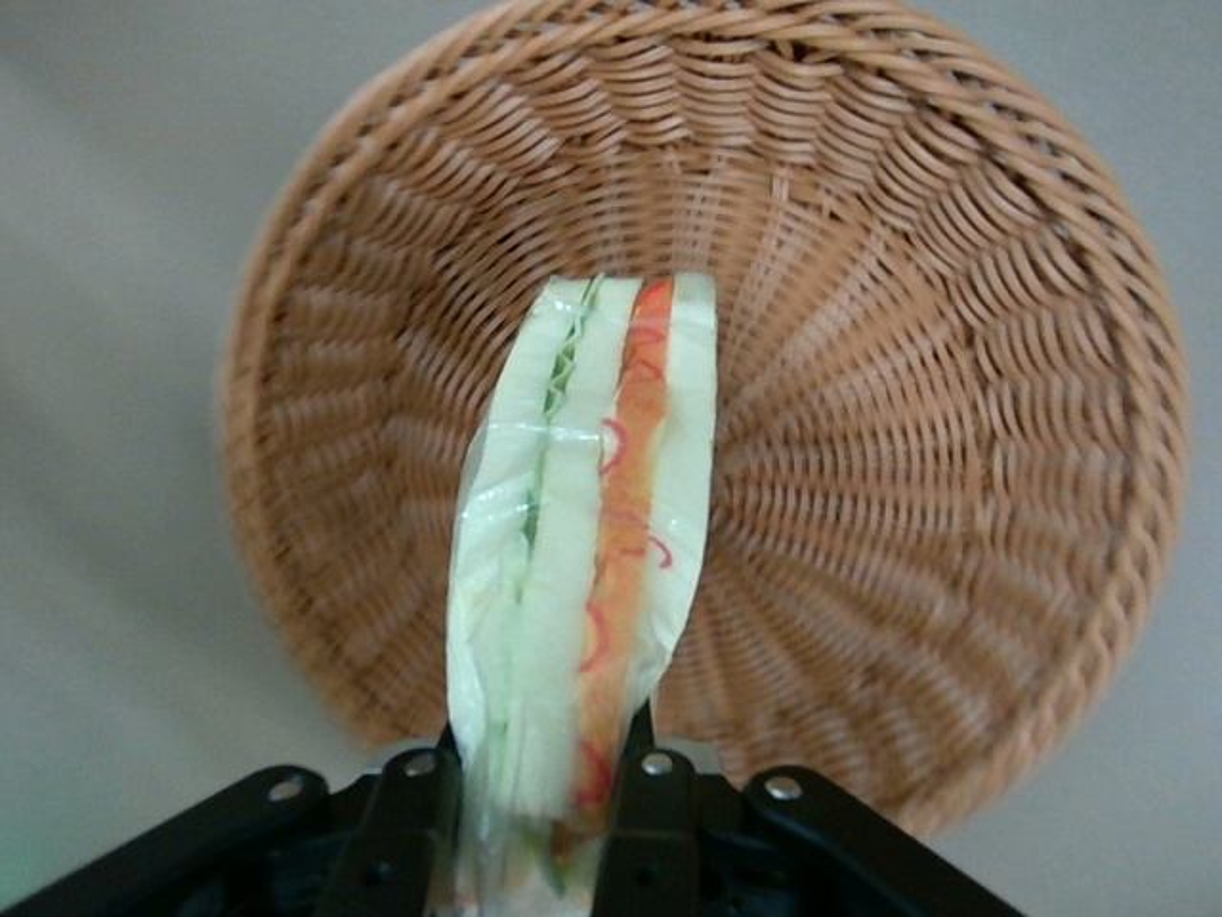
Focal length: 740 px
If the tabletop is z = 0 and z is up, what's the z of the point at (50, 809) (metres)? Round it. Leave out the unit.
0.00
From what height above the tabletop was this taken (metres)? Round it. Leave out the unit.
0.27
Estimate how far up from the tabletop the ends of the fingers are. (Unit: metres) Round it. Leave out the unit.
0.13
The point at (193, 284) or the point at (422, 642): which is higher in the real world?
point at (422, 642)
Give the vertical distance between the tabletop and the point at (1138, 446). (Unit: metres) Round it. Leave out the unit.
0.05
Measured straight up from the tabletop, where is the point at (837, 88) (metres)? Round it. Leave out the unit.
0.04
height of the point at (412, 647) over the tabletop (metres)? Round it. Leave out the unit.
0.03
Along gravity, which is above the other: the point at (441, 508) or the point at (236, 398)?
point at (236, 398)
